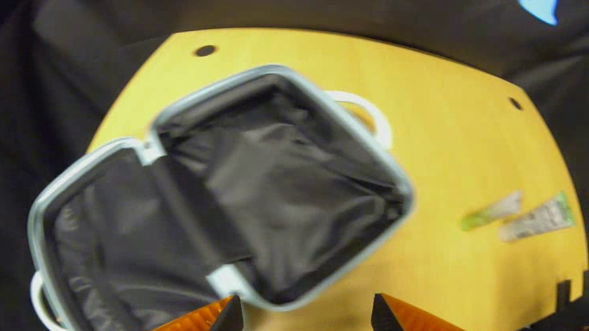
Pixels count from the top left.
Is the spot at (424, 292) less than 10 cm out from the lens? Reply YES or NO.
NO
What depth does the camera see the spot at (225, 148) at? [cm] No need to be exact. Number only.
35
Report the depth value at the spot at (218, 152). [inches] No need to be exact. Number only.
14
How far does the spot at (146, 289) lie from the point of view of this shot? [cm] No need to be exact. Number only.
23
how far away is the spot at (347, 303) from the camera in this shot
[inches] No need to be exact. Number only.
10
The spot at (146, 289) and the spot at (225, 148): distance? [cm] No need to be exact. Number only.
24
